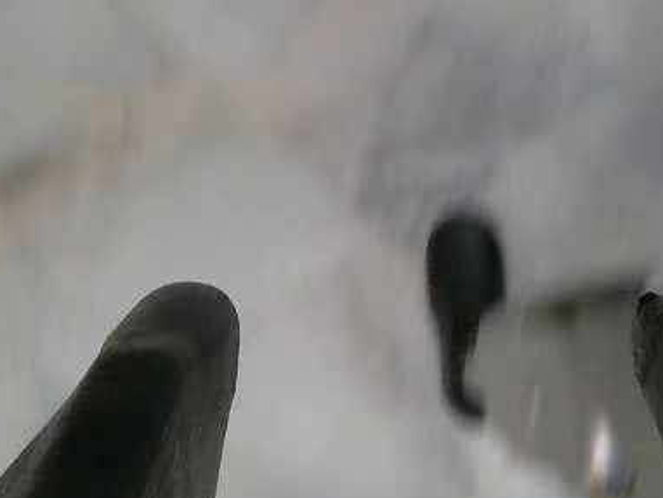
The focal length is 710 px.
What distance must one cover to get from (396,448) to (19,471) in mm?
604

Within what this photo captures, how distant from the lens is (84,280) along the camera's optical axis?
0.638 meters

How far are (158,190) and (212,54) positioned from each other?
0.127m

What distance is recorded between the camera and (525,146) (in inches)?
24.00

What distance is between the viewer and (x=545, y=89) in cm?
60.5

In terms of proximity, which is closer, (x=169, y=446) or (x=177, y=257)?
(x=169, y=446)

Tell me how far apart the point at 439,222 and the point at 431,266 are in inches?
1.54

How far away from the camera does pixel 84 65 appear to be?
62.3 centimetres

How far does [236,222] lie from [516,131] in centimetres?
25.9

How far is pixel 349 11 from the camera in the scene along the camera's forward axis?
60.6 cm

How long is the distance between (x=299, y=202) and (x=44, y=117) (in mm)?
236

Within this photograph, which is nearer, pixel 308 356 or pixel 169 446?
pixel 169 446

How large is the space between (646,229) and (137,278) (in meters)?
0.456

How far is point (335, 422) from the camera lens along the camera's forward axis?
63.8 cm

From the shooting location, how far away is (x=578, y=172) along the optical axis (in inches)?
24.01

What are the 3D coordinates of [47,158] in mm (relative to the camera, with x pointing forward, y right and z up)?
(632, -248, 80)

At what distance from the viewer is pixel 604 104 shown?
1.987 feet

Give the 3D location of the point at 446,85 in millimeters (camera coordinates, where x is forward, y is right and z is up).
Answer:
(608, 102, 143)

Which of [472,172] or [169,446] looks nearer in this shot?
[169,446]

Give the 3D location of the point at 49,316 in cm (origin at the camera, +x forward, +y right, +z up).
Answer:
(64.3, -25.0, -6.0)

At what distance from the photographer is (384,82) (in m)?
0.610
